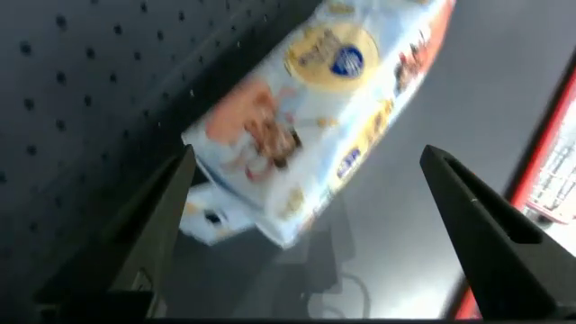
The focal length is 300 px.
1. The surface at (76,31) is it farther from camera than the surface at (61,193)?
nope
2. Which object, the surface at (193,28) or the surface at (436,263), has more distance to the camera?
surface at (193,28)
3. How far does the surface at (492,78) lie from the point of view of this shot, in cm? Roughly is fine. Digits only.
29
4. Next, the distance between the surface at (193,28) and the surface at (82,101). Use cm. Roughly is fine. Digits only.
11
